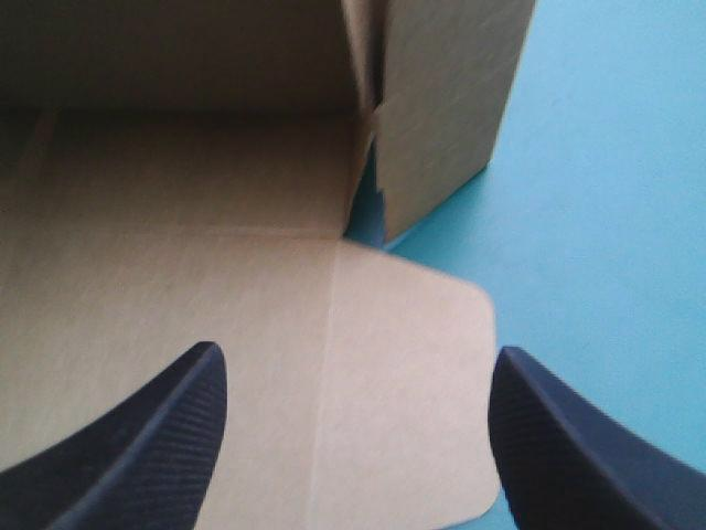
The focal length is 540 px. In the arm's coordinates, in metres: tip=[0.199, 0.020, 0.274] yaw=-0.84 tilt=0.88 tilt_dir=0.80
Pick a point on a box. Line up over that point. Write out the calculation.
Box: at (184, 160)
Going straight down, the gripper lands at: (379, 483)
Error right in the picture ~ -0.139 m
Error up in the picture ~ 0.212 m
Picture right, in the arm's axes = (cos(yaw), sin(yaw)) = (cos(-0.84), sin(-0.84)) = (0.667, -0.745)
Picture up, in the arm's axes = (-sin(yaw), cos(yaw)) = (0.745, 0.667)
Move = error right * picture right + error up * picture up = -0.139 * (0.667, -0.745) + 0.212 * (0.745, 0.667) = (0.065, 0.245) m
Goal = tip + move = (0.199, 0.020) + (0.065, 0.245) = (0.264, 0.265) m
Length of the move = sqrt(0.065**2 + 0.245**2) = 0.253 m
Already lined up (within 0.02 m)? 0.253 >= 0.02, so no
